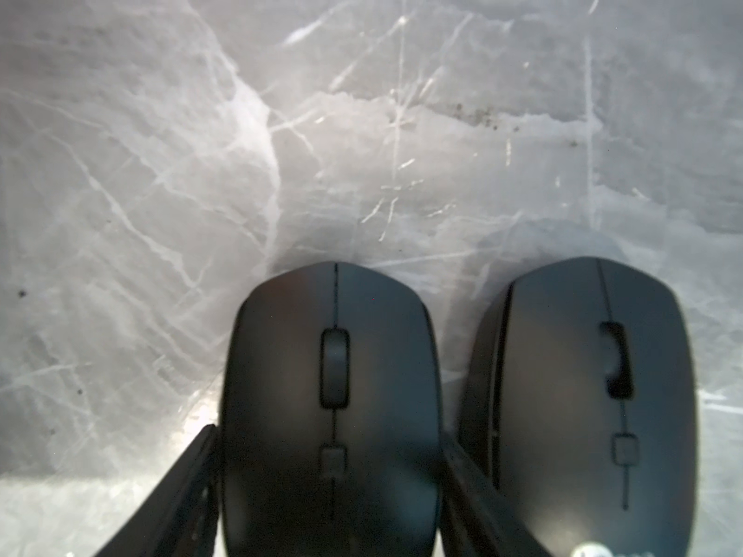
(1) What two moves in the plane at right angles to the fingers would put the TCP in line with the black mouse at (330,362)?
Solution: Left: 0.003 meters and up: 0.033 meters
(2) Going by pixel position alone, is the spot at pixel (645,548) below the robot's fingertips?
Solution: Yes
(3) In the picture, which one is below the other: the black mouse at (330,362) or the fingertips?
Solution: The fingertips
